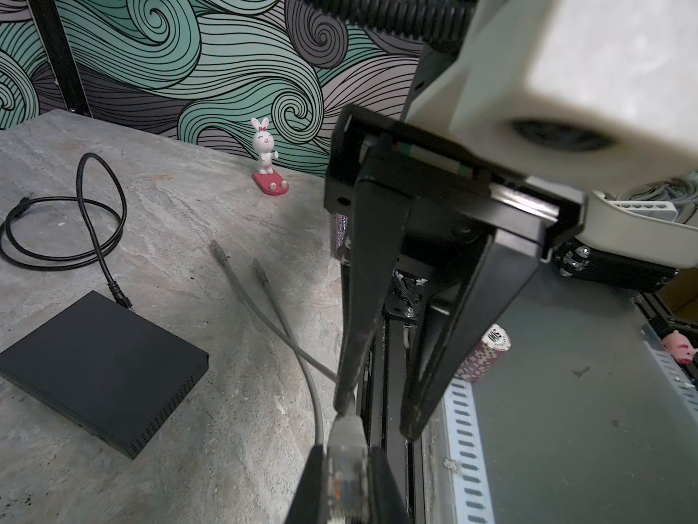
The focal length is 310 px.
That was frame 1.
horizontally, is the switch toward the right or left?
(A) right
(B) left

B

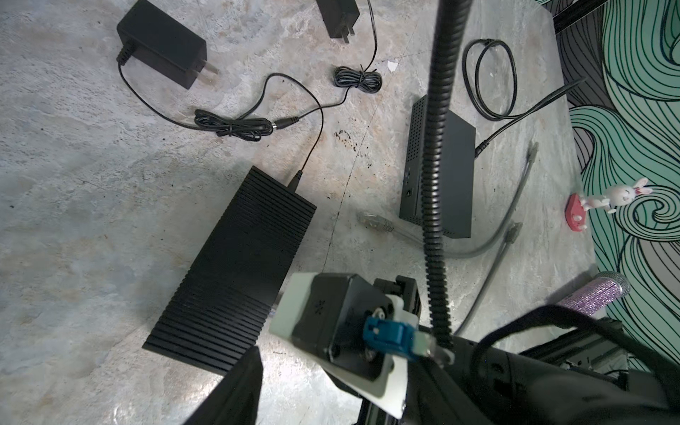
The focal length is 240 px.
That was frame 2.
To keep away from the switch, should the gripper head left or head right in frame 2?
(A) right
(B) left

A

